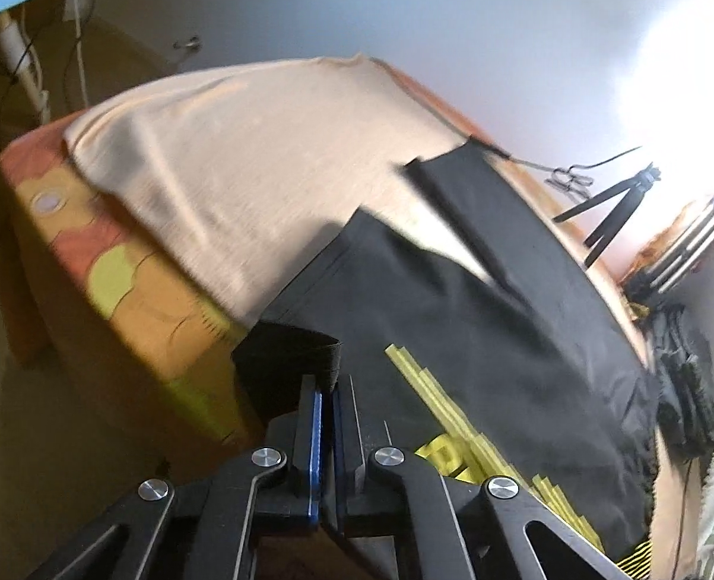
Camera distance of the pants at 292,360? I need it in centimeters. Reply in plain English.
12.8 cm, roughly.

How far into the scene is the beige cloth at 245,164, counting from the camera? I need it in centimeters. Reply in plain English.
The camera is 23.0 cm from the beige cloth at 245,164.

How far does the camera sit from point 579,450? I need it in centimeters. Reply in plain English.
It's roughly 23.7 cm from the lens.

Distance of point 329,265 from the lens? I need it in centimeters. Reply in plain English.
I'd say 19.7 cm.

What's the distance between the beige cloth at 245,164 and point 505,354? I need it in centimeters. Reply in plain English.
They're about 22.6 cm apart.

Tell me which of point 128,254 and point 505,354 sits nearer to the lens. Reply in plain English.
Point 128,254 is the nearer one.

what is distance of point 411,327 to the camera
I need it in centimeters. Reply in plain English.
It's about 21.0 cm away.

i need the depth for point 398,395
I need it in centimeters. Reply in plain English.
Close to 17.9 cm.

